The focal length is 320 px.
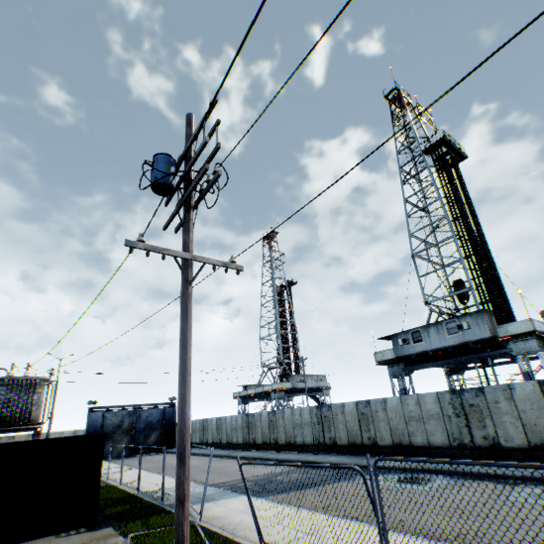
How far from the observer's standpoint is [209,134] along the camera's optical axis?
6884 mm

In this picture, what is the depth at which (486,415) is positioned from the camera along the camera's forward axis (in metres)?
15.3

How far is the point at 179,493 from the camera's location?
458 centimetres

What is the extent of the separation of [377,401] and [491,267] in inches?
621

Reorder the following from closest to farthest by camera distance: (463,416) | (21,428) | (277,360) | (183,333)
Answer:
(183,333)
(463,416)
(21,428)
(277,360)

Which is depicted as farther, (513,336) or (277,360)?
(277,360)

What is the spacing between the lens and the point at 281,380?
50276mm

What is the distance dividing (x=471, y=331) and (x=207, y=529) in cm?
1867

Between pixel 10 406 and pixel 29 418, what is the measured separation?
50.4 inches

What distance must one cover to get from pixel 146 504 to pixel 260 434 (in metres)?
18.7

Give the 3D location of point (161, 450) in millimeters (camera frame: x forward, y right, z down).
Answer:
(42439, -15050, 24421)

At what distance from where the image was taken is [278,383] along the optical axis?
42.7 metres

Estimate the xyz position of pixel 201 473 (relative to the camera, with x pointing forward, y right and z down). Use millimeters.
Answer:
(21223, -4807, 13886)

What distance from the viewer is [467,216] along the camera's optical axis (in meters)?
29.4

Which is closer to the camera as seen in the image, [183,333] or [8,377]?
[183,333]

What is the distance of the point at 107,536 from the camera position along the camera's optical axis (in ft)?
31.7

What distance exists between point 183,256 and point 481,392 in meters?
17.1

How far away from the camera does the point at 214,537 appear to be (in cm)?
883

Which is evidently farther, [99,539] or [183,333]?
[99,539]

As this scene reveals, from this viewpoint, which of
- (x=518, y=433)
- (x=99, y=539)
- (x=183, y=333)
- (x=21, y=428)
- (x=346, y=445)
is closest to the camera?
(x=183, y=333)

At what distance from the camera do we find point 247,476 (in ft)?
60.4

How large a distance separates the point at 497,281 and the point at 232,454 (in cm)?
2786

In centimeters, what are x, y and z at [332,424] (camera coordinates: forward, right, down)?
(2319, 460, 1160)
